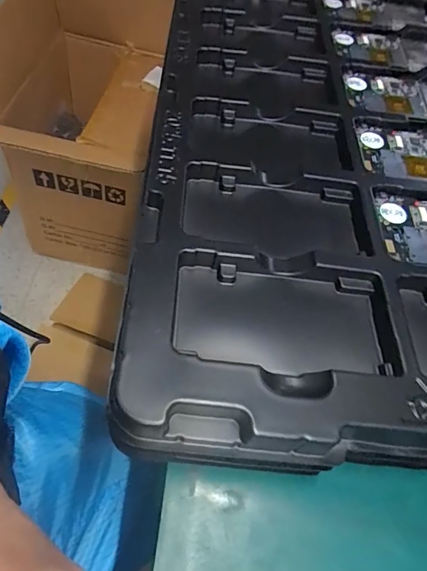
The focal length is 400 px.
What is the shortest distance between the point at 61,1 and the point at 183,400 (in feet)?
3.72

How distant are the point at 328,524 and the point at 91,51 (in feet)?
3.94

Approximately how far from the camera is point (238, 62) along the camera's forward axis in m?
0.41

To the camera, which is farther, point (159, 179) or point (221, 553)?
point (159, 179)

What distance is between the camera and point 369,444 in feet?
0.73

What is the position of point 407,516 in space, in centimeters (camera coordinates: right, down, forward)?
(11.1, 13.4, 23.8)

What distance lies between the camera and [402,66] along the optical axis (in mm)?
434

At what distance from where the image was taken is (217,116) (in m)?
0.36

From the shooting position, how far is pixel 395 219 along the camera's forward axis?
0.31m

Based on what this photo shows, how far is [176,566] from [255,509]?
0.169 feet

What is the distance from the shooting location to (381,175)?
13.01 inches

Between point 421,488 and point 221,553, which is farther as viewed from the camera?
point 421,488

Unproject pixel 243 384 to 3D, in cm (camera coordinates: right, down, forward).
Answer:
(1.5, 5.2, 21.0)

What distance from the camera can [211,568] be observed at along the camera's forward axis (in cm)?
20.7

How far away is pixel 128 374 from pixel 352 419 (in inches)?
4.67

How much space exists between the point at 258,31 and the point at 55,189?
61.1 cm

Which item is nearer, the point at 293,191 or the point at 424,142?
the point at 293,191

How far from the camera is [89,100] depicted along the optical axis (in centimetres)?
123.5

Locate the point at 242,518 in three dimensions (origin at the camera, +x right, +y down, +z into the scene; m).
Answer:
(0.015, 0.130, 0.222)

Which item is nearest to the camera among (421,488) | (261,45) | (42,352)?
(421,488)

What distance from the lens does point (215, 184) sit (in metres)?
0.32

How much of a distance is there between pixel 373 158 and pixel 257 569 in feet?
1.03

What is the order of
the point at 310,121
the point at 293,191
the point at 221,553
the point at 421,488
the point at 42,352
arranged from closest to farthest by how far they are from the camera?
the point at 221,553
the point at 421,488
the point at 293,191
the point at 310,121
the point at 42,352
